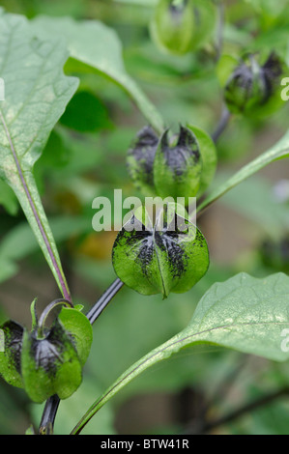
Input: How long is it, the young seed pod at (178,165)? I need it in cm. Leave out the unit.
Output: 2.4
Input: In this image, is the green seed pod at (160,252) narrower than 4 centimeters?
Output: yep
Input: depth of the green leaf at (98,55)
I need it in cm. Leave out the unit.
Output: 32.4
